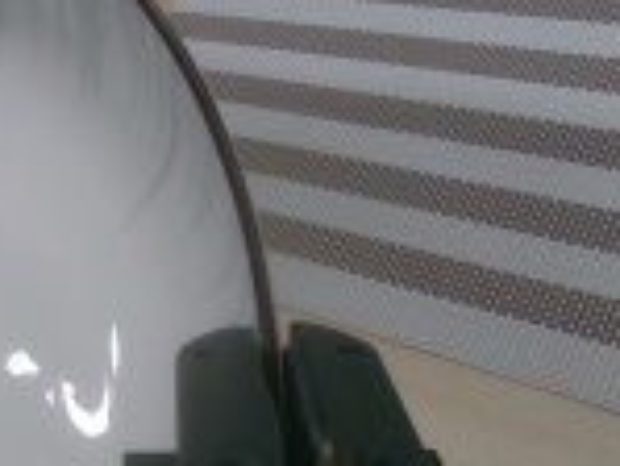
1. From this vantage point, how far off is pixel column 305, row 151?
26.7 cm or so.
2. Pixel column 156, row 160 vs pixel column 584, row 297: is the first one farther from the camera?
no
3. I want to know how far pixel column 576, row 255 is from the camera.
Its depth is about 22.2 cm.
